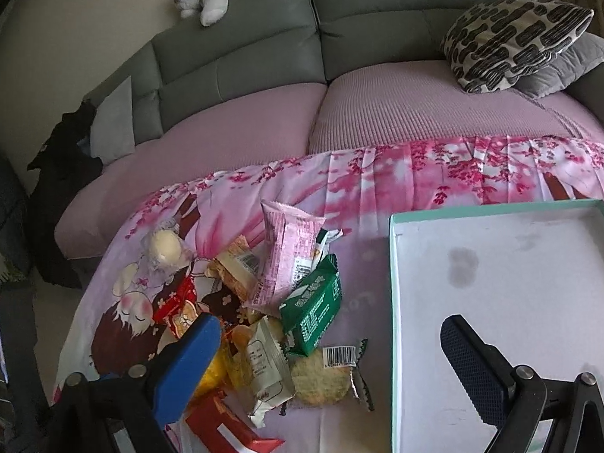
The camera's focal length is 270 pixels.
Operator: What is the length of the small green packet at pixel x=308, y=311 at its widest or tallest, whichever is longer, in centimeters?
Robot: 8.3 cm
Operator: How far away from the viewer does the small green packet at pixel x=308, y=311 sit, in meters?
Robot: 0.185 m
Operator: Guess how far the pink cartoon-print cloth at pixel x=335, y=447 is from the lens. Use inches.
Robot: 6.2 in
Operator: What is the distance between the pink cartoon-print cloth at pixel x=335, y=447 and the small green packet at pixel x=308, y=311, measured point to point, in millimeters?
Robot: 114 mm
